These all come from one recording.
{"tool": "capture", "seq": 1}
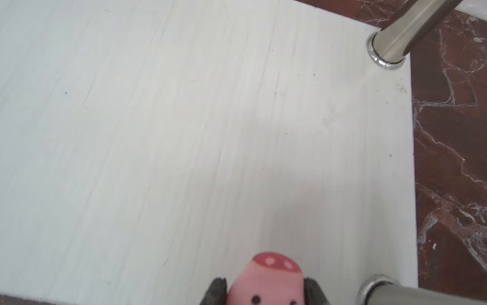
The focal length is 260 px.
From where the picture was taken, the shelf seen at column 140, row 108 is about fifteen centimetres away.
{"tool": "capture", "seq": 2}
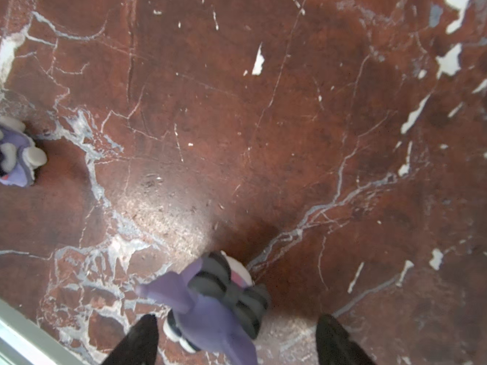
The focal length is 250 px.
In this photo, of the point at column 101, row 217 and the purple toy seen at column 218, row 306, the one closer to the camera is the purple toy seen at column 218, row 306.
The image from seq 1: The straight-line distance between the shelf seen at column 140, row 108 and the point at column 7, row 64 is seven centimetres.
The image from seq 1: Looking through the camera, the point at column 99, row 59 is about fifteen centimetres away.
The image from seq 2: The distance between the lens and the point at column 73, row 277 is thirteen centimetres.
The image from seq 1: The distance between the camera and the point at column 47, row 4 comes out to sixteen centimetres.
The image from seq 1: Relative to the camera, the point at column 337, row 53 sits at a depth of eighteen centimetres.
